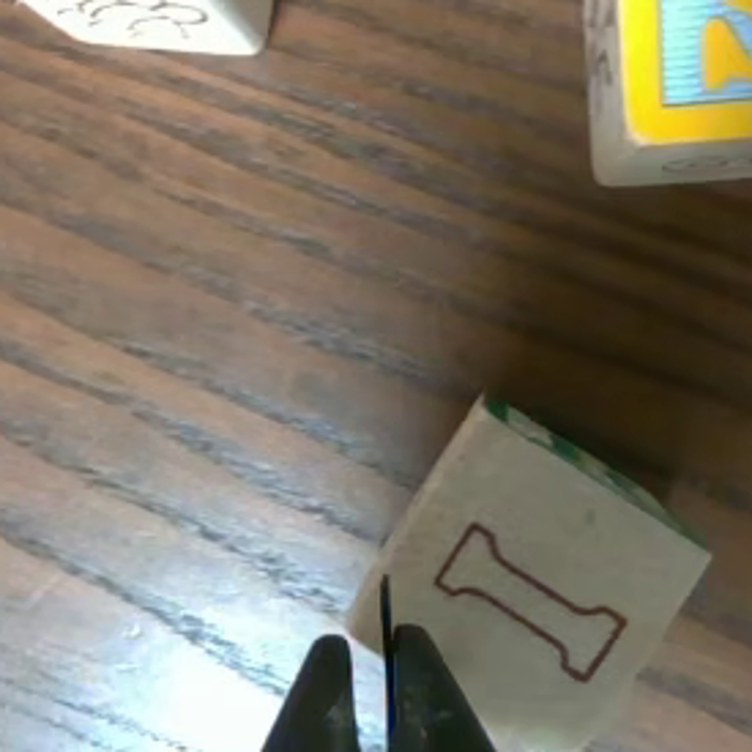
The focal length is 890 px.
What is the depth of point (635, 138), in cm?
9.2
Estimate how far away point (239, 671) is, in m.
0.134
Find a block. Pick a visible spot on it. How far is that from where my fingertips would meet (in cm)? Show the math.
Where the fingertips would meet: pixel (344, 710), depth ≈ 9.5 cm
Block: pixel (540, 561), depth ≈ 9.7 cm
Forward = object depth - fingertip depth = 9.7 - 9.5 = 0.2 cm
Right of the fingertips ≈ 2.1 cm
Down from the fingertips ≈ -1.5 cm
Total distance = √(forward² + right² + down²) = √(0.2² + 2.1² + (-1.5)²) = 2.6 cm
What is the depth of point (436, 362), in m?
0.127
